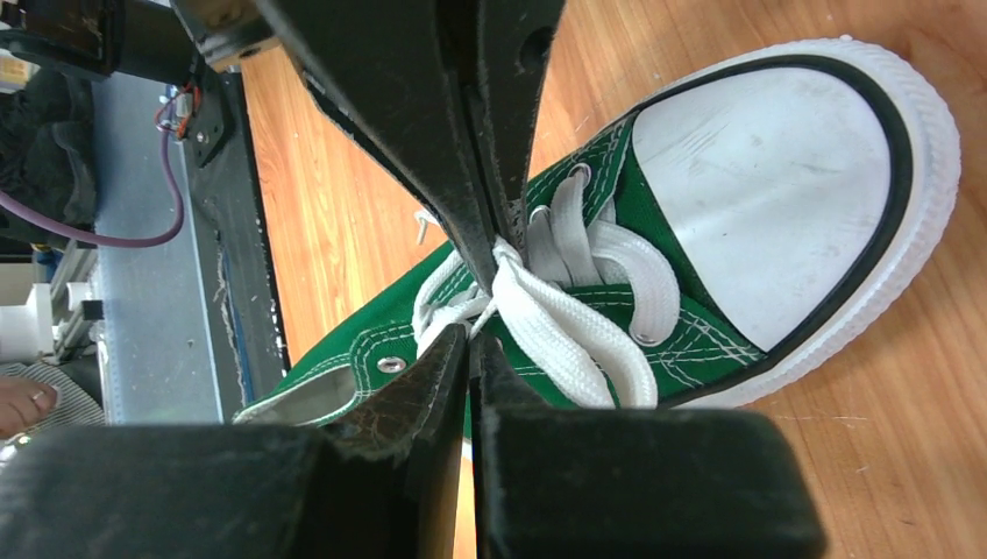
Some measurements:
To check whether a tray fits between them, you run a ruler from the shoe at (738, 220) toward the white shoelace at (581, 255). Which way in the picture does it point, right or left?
left

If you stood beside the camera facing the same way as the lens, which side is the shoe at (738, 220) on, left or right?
right

